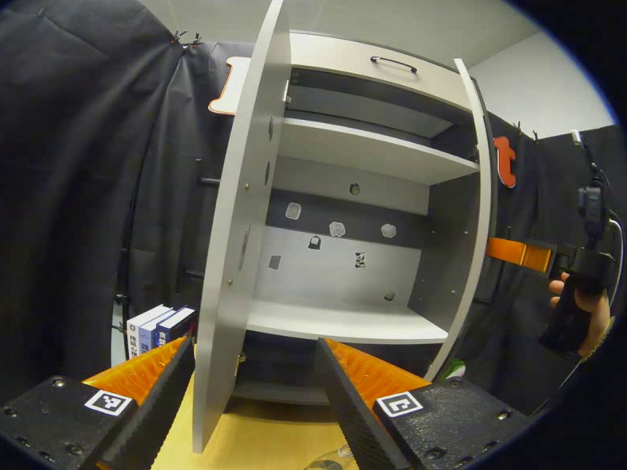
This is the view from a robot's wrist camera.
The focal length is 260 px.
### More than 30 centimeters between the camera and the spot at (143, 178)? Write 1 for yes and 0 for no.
1

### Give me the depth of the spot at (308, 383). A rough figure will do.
49 centimeters.

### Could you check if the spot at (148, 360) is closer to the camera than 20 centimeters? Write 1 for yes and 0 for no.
1

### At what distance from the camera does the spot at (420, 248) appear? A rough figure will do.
72 centimeters.

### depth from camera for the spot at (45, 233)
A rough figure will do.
30 centimeters.

